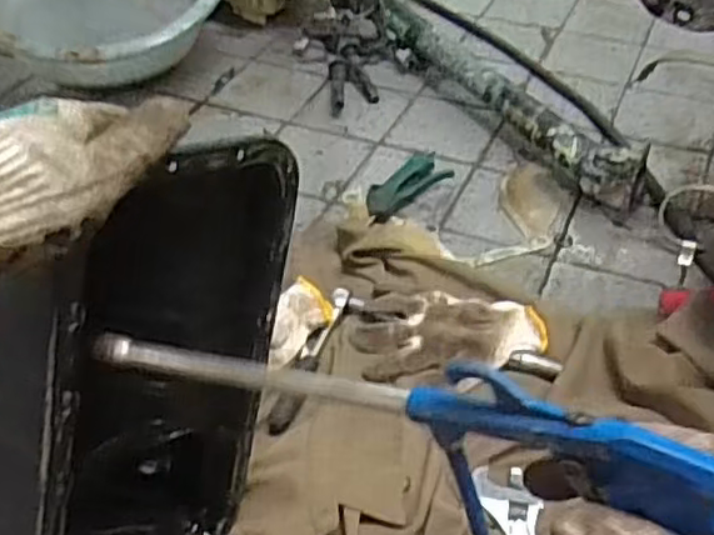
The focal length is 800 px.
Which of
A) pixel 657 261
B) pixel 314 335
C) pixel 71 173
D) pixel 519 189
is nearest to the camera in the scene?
pixel 71 173

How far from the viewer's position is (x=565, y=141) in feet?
3.370

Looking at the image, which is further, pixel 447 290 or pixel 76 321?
pixel 447 290

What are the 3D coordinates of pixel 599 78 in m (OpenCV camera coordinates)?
(0.372, -0.291, 1.211)

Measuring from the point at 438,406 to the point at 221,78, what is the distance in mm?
1027

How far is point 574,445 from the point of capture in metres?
0.297

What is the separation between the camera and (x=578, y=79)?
1.220 m

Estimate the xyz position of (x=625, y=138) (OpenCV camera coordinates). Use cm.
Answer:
(37.1, -17.9, 108.7)

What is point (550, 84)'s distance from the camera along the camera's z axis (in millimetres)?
1192

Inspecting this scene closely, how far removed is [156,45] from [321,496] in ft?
2.303

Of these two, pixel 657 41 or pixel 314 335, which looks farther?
pixel 657 41

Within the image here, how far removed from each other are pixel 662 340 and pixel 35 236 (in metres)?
0.663

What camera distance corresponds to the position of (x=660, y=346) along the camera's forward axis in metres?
0.837

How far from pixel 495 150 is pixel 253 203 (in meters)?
0.617

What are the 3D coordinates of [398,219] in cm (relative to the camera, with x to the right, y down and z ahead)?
(5.3, -6.1, 101.8)

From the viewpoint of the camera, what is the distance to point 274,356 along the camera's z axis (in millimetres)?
845

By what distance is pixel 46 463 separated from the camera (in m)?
0.494

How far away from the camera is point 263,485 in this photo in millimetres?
756

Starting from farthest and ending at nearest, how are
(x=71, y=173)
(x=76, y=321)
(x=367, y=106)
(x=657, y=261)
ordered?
(x=367, y=106), (x=657, y=261), (x=76, y=321), (x=71, y=173)

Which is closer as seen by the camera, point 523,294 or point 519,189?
point 523,294

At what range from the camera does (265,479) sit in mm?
760

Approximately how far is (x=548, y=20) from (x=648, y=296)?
0.626m
